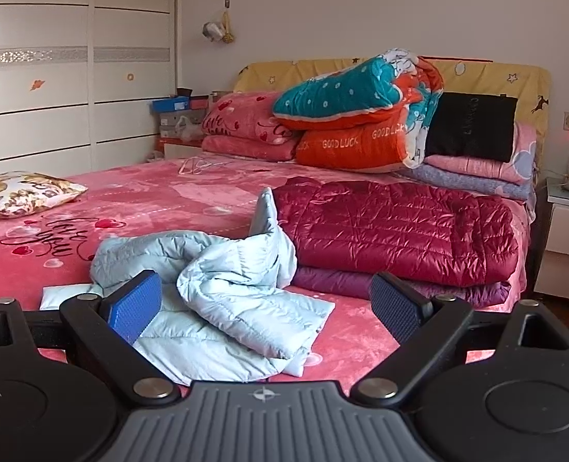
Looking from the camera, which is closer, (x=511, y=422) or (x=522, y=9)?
(x=511, y=422)

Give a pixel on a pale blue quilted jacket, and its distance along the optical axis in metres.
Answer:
(217, 286), 0.469 metres

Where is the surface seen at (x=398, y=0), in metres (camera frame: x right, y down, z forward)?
(0.626, -1.202, 1.731)

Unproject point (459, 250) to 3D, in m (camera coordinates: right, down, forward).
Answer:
(0.302, 0.040, 0.623)

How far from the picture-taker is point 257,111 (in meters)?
1.850

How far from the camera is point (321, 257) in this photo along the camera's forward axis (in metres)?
0.669

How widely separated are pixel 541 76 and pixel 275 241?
1.622 meters

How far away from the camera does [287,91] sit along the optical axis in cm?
172.4

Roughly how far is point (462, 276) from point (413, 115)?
1021 mm

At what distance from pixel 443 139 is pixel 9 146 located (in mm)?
2471

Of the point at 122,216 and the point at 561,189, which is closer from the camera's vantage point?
the point at 122,216

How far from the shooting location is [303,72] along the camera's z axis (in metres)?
2.126

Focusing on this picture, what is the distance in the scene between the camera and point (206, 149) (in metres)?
2.098

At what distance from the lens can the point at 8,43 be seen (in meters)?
1.766

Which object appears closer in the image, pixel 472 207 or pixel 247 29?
pixel 472 207

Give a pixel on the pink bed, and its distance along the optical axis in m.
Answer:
[166,198], 1.218 m

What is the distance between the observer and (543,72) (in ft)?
4.524

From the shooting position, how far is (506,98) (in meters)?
1.398

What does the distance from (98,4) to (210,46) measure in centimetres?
90.8
